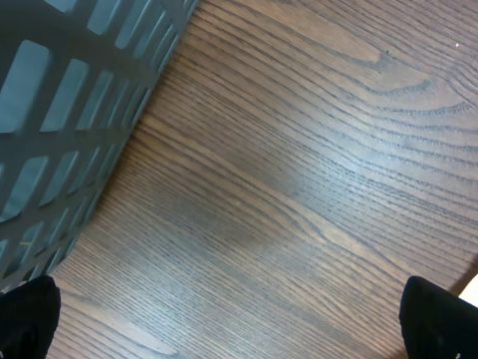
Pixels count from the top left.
How far does the TCP still need to travel forward to reach the level of the grey basket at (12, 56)?
0.4 inches
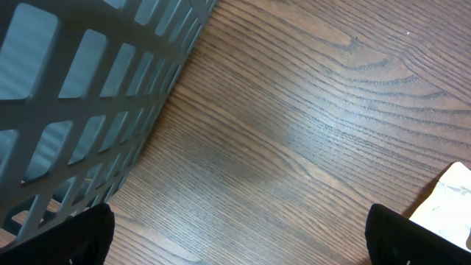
How far does the TCP still need to travel forward to reach the level of the grey basket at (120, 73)?
a: 0.9 inches b: 0.5 inches c: 1.9 inches
c: 1.9 inches
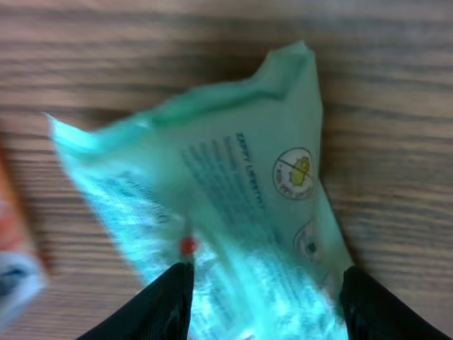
How far does the TCP still need to travel forward to reach the level of the packet at (7, 269)?
0.5 inches
